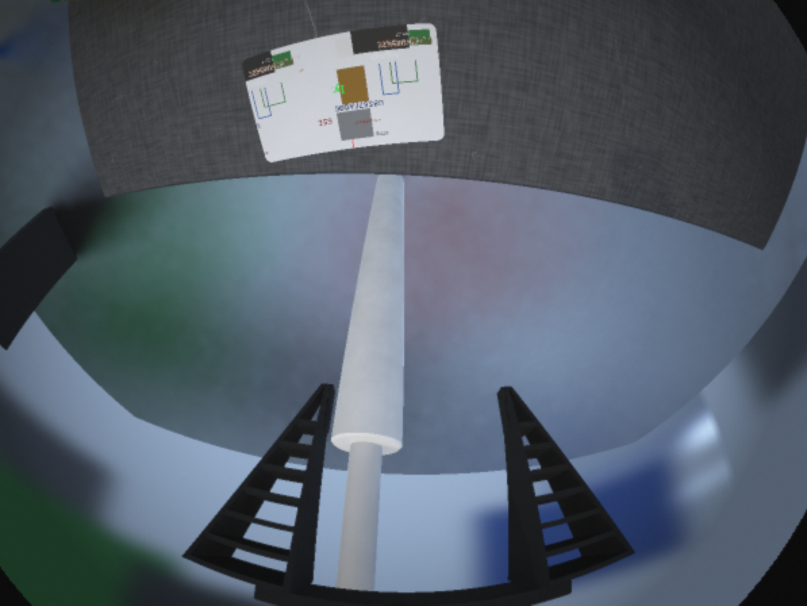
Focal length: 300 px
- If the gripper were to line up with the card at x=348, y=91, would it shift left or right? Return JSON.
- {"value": "left"}
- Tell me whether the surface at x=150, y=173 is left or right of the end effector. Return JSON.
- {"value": "left"}
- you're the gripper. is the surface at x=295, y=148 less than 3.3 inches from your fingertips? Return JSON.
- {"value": false}
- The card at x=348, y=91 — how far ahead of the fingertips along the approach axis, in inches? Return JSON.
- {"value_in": 3.1}
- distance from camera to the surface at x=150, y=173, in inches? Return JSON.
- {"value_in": 5.3}
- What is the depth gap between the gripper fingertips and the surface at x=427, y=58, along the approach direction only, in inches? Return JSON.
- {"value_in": 3.1}
